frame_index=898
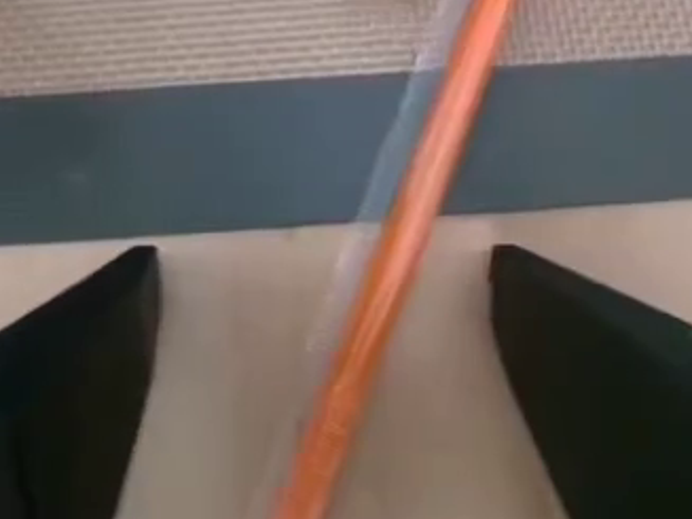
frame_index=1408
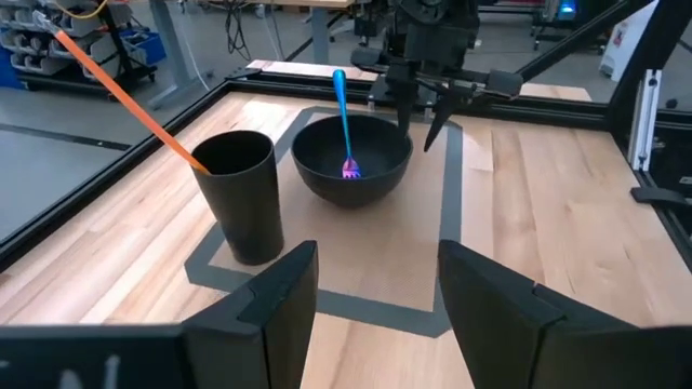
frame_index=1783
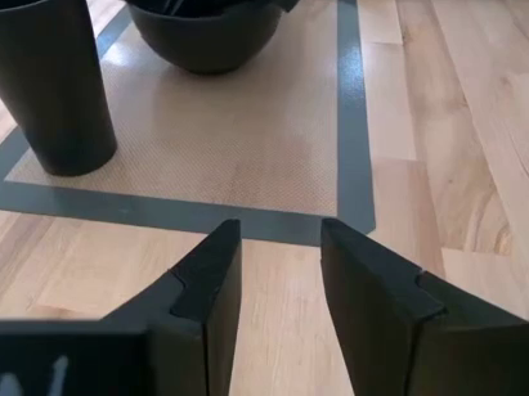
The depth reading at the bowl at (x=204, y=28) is 34.1 cm.
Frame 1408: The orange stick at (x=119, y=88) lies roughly 23.0 cm from the fingertips.
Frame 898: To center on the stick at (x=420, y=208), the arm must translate right.
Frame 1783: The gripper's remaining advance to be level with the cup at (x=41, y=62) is 15.5 cm.
